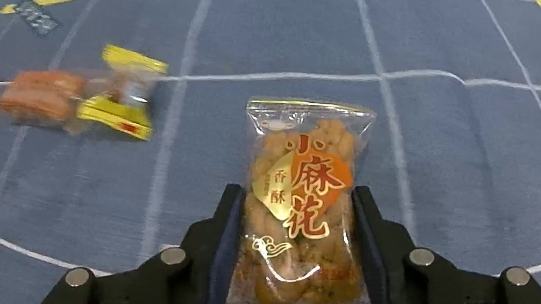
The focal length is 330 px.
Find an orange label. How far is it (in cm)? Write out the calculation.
Pixel: (303, 184)
Edge pixels: (279, 220), (340, 159)
Size in the image = sqrt((340 - 279)^2 + (220 - 159)^2) = 86 px
Real size ≈ 3.0 cm
Distance = focal length * real size / size in the image = 330 * 3.0 / 86 = 11.5 cm
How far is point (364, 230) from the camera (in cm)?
9.1
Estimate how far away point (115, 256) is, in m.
0.133
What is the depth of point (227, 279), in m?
0.082
